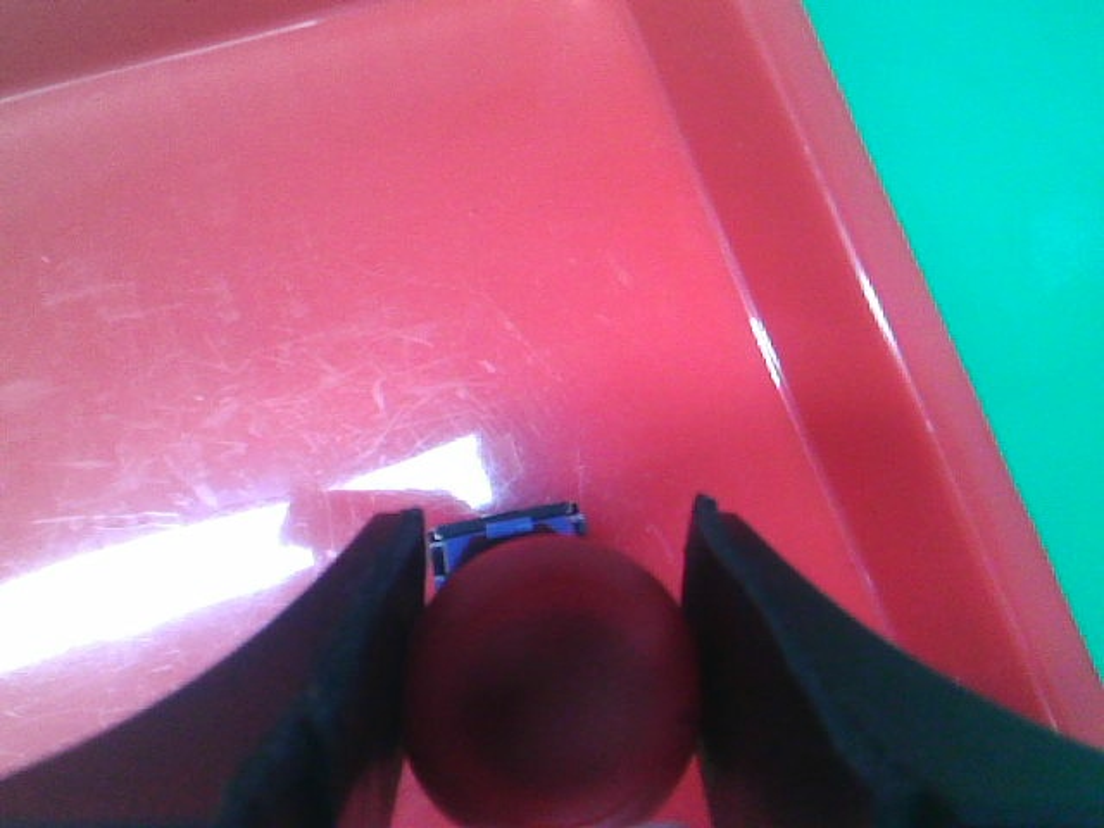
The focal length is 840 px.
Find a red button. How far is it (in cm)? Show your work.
Location: (556, 678)
Opposite edges: (407, 681), (697, 681)
Size in pixels = 697 - 407 = 290 px
True size ~ 3.6 cm
Distance from the camera = focal length * true size / size in pixels = 840 * 3.6 / 290 = 10.4 cm
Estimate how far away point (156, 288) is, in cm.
17.3
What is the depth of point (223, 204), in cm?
17.8
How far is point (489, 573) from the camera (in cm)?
10.8
